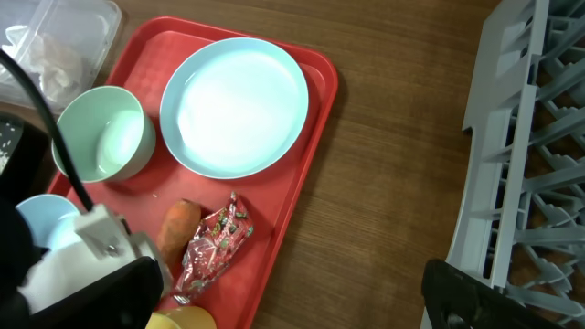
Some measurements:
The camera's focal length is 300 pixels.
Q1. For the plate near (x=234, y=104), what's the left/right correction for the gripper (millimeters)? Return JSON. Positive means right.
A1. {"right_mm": -72}

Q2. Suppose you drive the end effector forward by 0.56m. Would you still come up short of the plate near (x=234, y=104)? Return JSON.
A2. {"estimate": false}

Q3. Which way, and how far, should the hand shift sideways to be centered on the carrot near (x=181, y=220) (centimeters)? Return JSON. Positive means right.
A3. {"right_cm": -11.5}

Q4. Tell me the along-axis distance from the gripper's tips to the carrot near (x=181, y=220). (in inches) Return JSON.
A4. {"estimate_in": 7.3}

